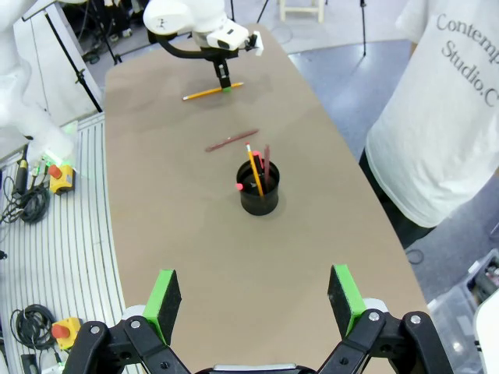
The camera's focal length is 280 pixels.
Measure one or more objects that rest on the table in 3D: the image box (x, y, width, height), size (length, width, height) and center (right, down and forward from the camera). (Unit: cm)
black pen holder: [236, 161, 44, 55]; [8.3, 8.0, 9.3]; [1.9, 1.0, 57.7] cm

